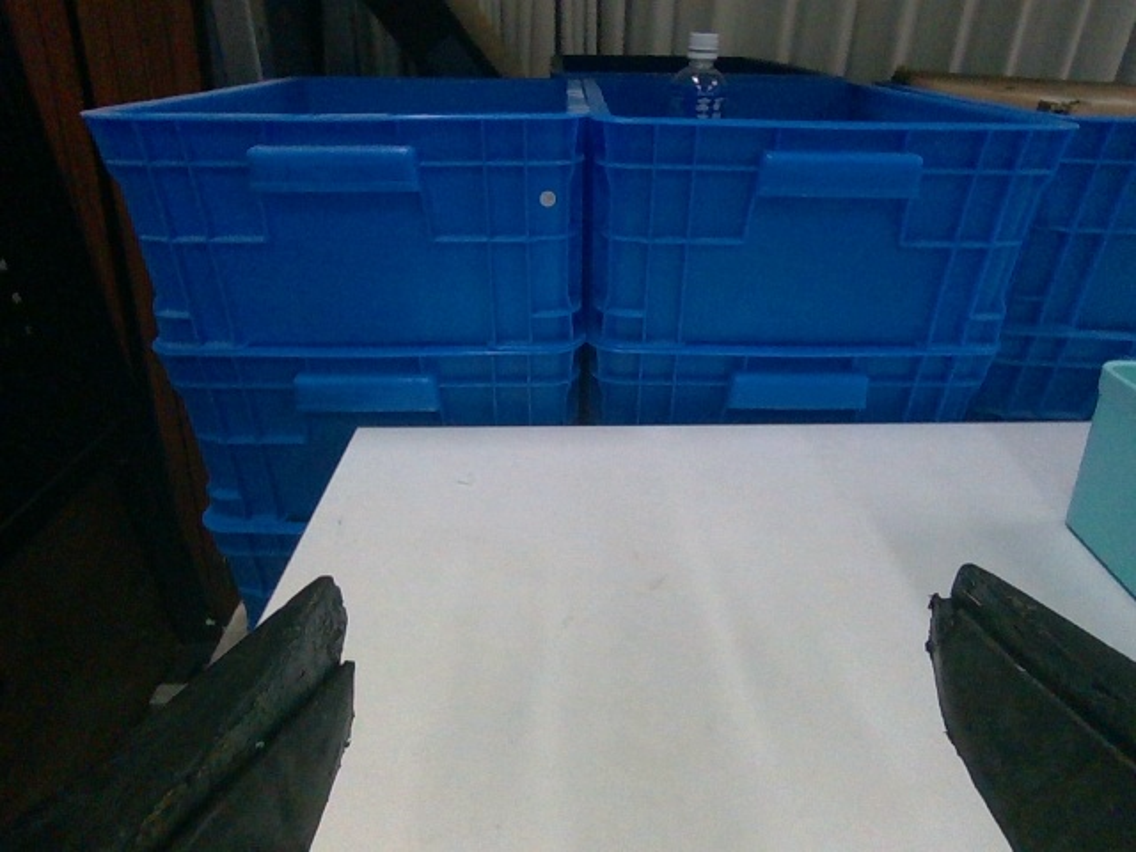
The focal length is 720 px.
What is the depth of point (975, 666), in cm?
9.0
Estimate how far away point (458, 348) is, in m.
0.51
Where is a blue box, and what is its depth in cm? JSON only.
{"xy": [329, 212], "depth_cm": 45.9}
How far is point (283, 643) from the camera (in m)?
0.08
